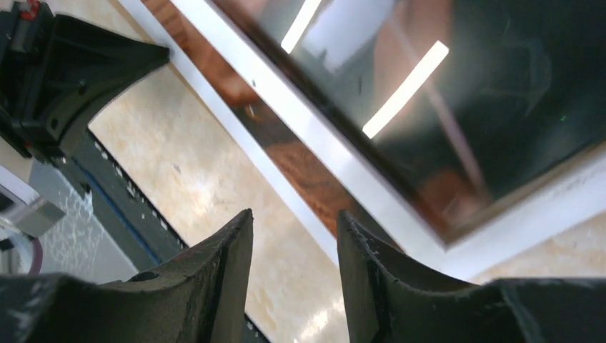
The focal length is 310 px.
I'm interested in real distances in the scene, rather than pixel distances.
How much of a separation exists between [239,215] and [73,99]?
0.583 ft

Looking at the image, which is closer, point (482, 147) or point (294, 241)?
point (482, 147)

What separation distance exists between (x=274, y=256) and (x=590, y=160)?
23.9 centimetres

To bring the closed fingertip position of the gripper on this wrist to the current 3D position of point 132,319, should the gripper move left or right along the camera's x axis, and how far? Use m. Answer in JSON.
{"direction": "left", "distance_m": 0.022}

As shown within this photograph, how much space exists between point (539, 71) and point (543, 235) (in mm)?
91

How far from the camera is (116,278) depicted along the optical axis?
18.80 inches

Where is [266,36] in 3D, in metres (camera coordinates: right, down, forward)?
(-0.026, -0.098, 0.219)

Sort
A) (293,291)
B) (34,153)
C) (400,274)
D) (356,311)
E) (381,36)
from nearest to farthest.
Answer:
(400,274) → (356,311) → (381,36) → (34,153) → (293,291)

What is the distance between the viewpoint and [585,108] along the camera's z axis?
0.151 meters

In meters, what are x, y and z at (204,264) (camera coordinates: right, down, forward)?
(-0.026, 0.024, 0.082)

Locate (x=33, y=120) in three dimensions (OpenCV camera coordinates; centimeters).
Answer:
(-17.5, -3.5, 19.9)

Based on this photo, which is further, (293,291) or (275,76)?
(293,291)

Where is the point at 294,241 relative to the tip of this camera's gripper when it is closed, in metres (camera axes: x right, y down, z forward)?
(-0.004, 0.040, 0.127)

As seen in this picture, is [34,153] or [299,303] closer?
[34,153]

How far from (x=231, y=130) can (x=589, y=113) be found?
23.7 cm

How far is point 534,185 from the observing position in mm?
170

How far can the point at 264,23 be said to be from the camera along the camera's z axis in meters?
0.217

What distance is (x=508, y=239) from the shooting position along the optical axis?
0.184 metres

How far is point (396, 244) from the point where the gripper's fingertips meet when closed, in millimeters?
93

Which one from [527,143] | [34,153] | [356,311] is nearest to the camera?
[356,311]

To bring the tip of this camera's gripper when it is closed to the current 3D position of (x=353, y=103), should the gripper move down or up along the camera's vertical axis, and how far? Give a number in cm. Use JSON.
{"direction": "up", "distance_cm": 6.7}

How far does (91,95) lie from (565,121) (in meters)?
0.308

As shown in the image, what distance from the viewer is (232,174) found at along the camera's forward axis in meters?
0.291

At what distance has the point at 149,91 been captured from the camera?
317mm

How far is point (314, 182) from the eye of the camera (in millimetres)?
242

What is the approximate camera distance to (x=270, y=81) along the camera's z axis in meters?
0.208

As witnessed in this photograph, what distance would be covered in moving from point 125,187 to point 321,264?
283mm
